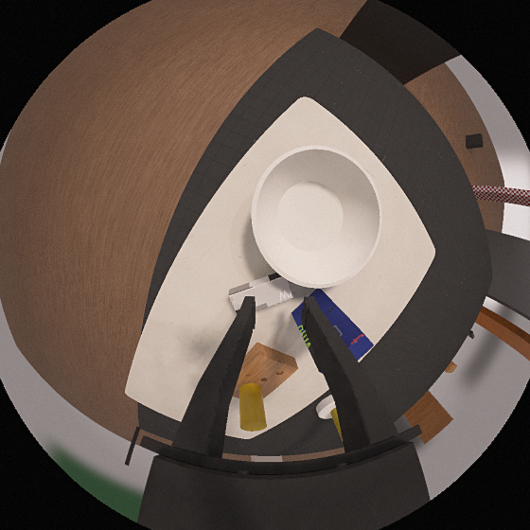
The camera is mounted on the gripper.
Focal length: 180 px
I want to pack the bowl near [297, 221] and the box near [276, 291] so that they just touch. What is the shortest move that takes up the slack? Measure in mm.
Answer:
10
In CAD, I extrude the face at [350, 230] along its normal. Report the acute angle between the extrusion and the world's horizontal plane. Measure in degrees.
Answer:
39
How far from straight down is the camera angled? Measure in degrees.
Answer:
17
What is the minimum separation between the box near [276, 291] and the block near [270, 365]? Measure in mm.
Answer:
53
